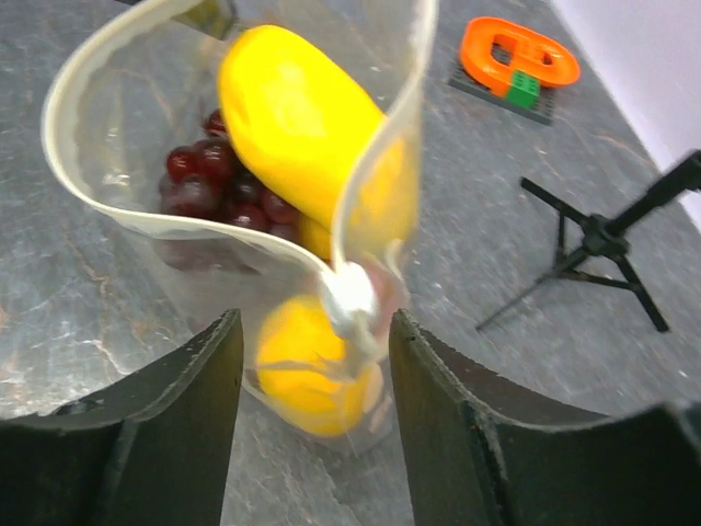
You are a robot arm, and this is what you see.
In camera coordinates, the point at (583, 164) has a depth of 0.537 m.
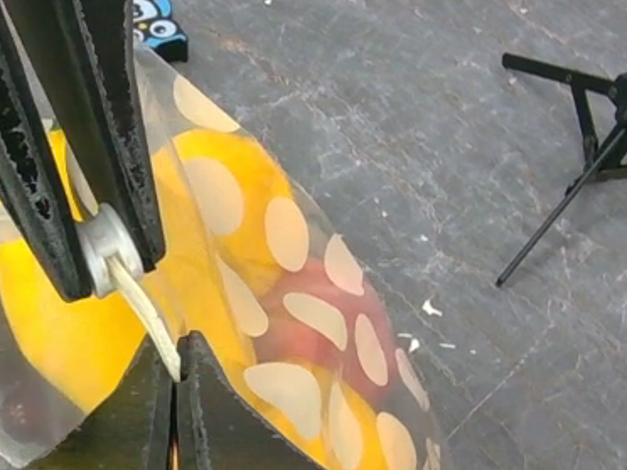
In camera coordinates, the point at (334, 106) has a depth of 0.484 m.
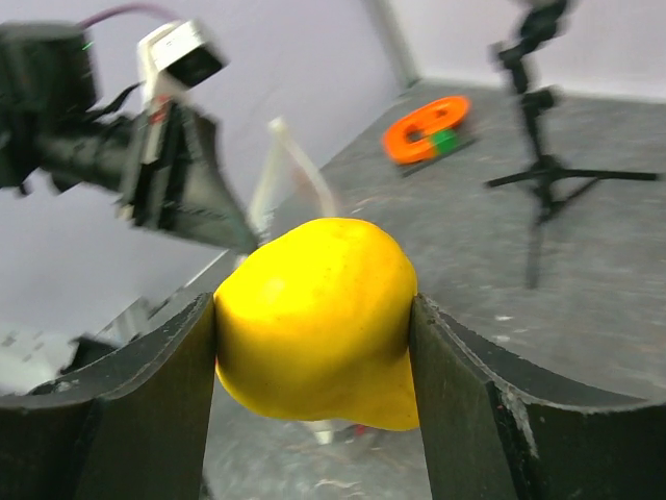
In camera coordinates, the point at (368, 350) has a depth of 0.130 m.
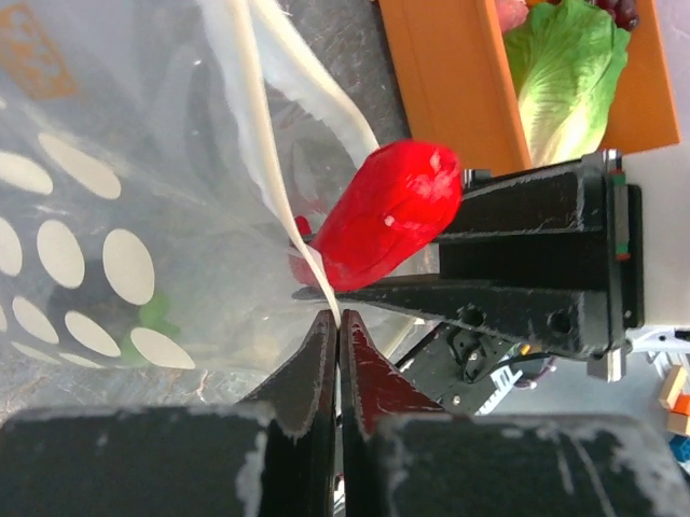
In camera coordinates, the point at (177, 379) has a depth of 0.393 m.
